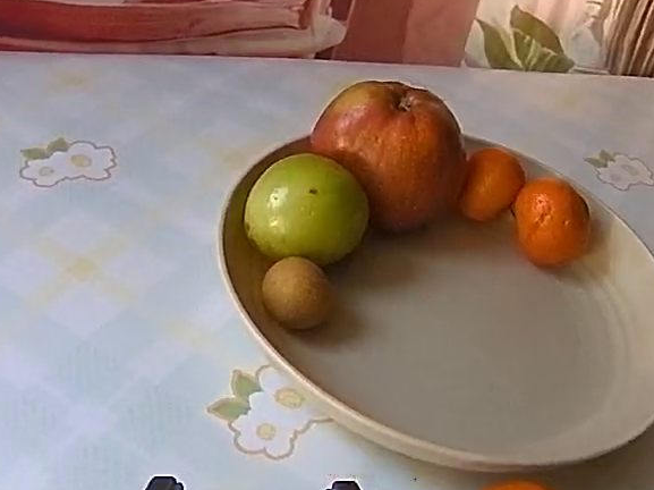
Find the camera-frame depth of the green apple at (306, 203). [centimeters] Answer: 32.1
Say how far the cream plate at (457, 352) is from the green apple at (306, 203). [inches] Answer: 3.3
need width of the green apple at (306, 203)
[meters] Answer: 0.048
